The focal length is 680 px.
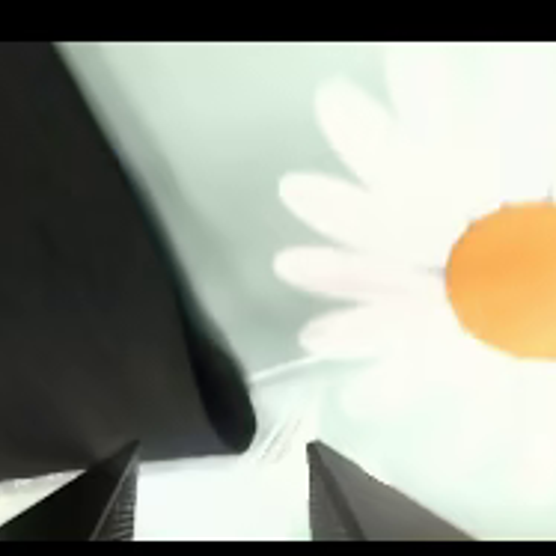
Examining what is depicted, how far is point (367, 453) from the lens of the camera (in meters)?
0.210

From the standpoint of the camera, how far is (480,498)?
20.2 cm

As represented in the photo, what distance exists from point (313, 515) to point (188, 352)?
6.3 cm

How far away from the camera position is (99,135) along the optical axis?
0.610ft

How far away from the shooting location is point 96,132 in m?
0.186

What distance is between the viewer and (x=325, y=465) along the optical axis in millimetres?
172

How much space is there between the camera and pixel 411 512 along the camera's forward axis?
0.470 ft

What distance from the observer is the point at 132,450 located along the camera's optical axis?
0.179 metres

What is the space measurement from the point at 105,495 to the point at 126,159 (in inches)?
3.55

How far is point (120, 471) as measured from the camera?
16.2 centimetres

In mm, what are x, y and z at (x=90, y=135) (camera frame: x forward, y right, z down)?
(187, -52, -39)

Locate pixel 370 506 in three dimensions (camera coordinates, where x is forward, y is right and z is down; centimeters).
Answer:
(14.6, 2.0, 4.9)

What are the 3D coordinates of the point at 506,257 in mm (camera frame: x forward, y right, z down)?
(160, 51, -4)

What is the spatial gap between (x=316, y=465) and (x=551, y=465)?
0.207 ft

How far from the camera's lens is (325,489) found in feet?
0.559
